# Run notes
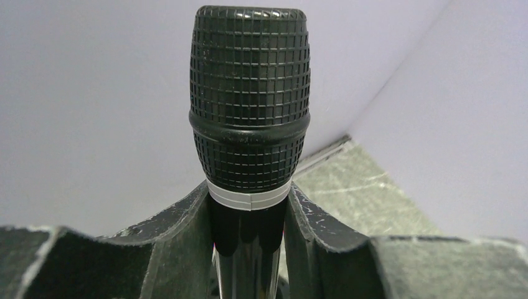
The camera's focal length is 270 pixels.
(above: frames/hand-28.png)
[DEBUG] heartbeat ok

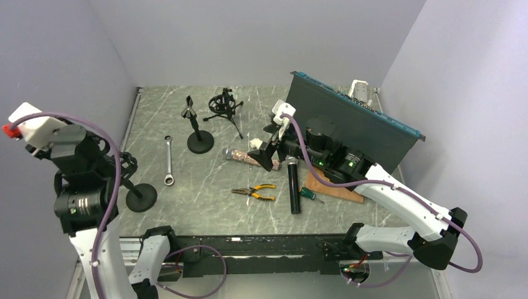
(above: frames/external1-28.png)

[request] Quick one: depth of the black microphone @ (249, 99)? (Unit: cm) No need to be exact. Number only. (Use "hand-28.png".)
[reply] 8
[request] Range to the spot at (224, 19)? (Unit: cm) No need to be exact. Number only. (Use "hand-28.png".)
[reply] 8
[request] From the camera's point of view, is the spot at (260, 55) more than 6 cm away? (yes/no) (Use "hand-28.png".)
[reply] yes
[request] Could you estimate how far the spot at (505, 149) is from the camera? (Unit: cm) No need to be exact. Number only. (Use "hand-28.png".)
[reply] 54
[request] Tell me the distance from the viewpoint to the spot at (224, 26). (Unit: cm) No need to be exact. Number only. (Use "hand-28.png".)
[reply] 8
